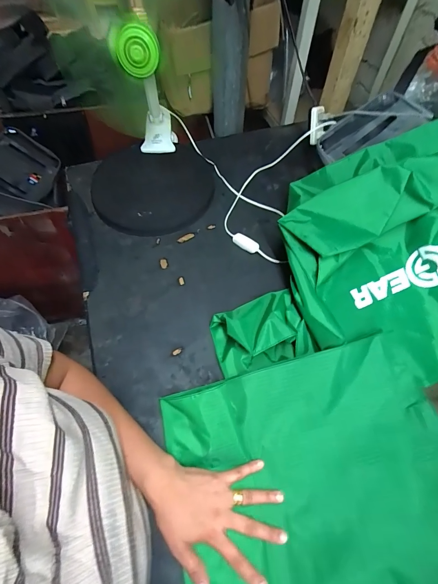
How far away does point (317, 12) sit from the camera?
0.941m

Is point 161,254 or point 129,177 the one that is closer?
point 161,254

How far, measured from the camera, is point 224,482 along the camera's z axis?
0.384 m

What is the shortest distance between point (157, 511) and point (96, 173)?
0.707 metres

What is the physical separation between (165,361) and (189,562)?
0.252 metres

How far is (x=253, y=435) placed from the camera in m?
0.420

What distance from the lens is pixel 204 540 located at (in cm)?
34.8

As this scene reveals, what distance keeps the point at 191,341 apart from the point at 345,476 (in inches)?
11.55

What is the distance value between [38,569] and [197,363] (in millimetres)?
326

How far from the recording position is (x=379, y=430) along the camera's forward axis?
1.287 feet

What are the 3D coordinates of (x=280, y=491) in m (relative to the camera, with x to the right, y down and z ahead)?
(0.082, 0.265, 0.388)

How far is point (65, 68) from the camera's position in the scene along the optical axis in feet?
3.915

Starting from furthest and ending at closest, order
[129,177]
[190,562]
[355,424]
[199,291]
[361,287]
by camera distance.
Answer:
[129,177] → [199,291] → [361,287] → [355,424] → [190,562]

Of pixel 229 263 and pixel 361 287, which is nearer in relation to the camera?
pixel 361 287

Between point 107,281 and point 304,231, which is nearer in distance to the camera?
point 304,231

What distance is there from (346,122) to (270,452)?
0.696 metres

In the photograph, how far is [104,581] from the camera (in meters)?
0.201

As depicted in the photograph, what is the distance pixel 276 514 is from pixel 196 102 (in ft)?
4.123

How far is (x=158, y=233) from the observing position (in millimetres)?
627

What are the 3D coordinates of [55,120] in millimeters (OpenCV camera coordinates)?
(-677, -711, 1211)

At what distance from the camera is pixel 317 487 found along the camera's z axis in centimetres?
38.4

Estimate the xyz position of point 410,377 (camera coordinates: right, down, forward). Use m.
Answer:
(0.273, 0.121, 0.417)

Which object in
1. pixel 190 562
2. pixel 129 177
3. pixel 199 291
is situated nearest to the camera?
pixel 190 562
